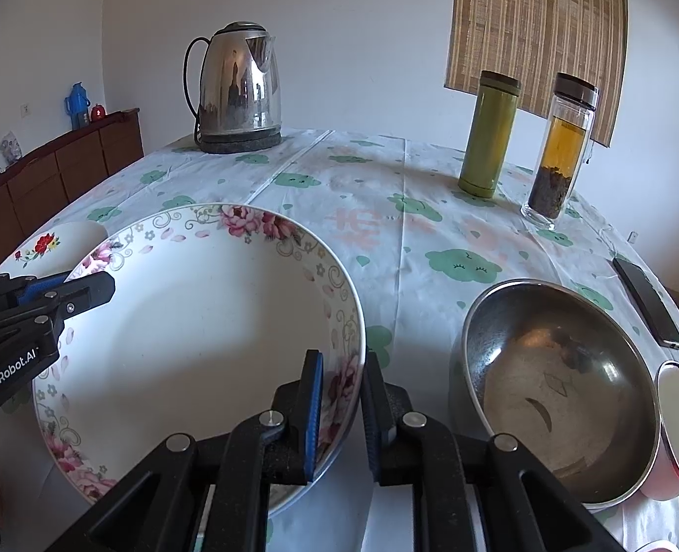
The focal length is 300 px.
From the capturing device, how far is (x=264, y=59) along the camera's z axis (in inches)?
15.84

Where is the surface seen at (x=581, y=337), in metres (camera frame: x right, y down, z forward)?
(0.139, 0.035, 0.130)

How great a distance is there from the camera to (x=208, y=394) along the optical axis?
0.138 meters

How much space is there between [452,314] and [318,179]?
24.9 cm

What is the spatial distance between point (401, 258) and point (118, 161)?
231.7 cm

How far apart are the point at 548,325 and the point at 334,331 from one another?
120 mm

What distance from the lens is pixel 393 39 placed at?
1229 mm

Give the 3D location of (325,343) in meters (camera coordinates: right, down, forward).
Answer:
(-0.006, 0.031, 0.139)

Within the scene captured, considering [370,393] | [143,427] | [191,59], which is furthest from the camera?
[191,59]

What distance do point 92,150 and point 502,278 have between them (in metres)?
2.271

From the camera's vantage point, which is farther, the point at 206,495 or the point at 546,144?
the point at 546,144

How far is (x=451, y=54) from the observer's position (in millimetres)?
1246

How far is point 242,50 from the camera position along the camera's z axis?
0.382m

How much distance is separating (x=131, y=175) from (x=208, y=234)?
0.374 m

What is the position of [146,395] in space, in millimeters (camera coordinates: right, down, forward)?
(-107, 66, 133)

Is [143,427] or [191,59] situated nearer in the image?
[143,427]

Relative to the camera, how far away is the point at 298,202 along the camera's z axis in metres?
0.321

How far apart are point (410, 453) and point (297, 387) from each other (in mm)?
45

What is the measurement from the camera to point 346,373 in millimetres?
114

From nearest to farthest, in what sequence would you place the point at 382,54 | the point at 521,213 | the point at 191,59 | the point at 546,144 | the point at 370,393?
the point at 370,393, the point at 546,144, the point at 521,213, the point at 382,54, the point at 191,59

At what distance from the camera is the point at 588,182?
1397 mm

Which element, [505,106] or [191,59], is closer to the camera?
[505,106]

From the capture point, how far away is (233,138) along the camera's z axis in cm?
46.1
